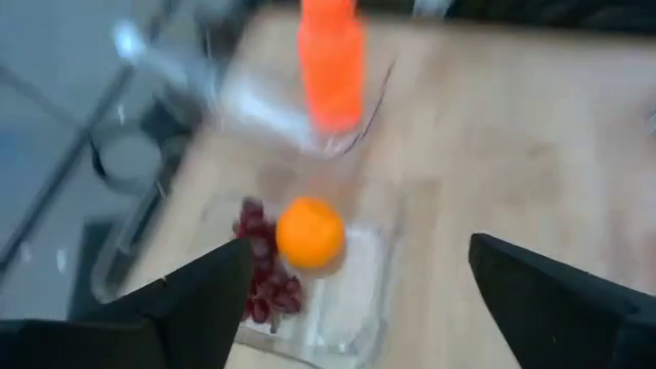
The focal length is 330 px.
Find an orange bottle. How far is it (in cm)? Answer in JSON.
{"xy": [331, 34], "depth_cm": 33.1}
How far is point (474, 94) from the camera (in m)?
0.468
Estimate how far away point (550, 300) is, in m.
0.073
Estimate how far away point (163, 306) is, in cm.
6.1
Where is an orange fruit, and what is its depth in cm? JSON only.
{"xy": [311, 223], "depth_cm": 33.5}
